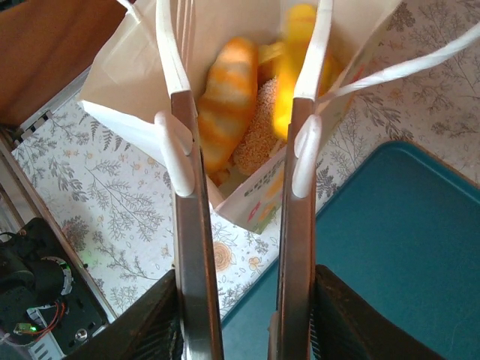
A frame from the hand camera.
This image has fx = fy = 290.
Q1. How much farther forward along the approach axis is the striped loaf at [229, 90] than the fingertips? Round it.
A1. 0.20 metres

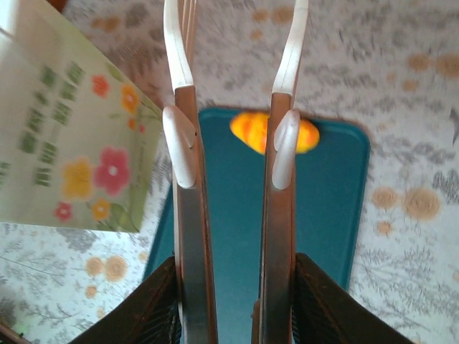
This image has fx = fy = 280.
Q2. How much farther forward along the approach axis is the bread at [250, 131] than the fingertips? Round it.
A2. 0.30 metres

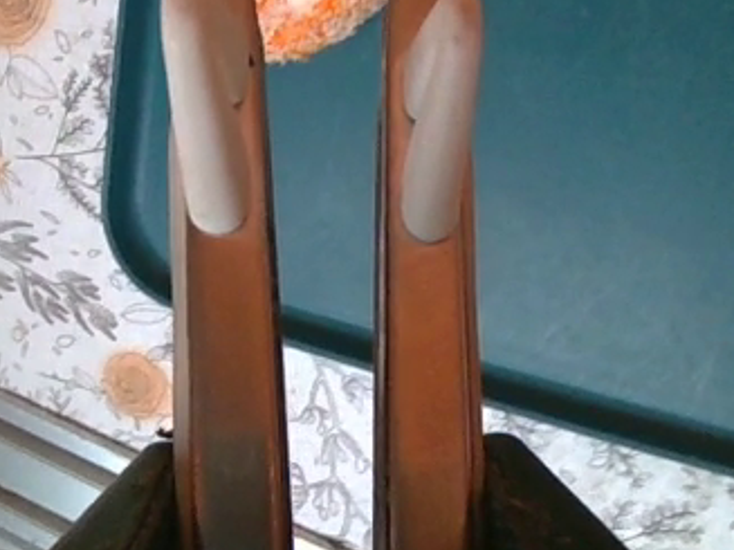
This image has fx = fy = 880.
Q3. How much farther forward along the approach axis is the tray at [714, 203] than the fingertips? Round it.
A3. 0.15 metres

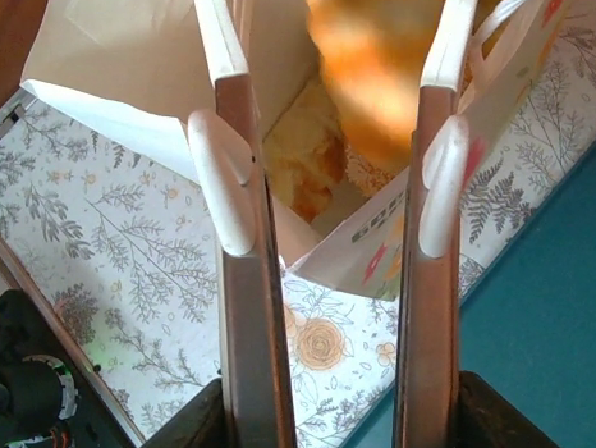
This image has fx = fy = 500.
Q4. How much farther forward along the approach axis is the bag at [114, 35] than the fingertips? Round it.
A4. 0.11 metres

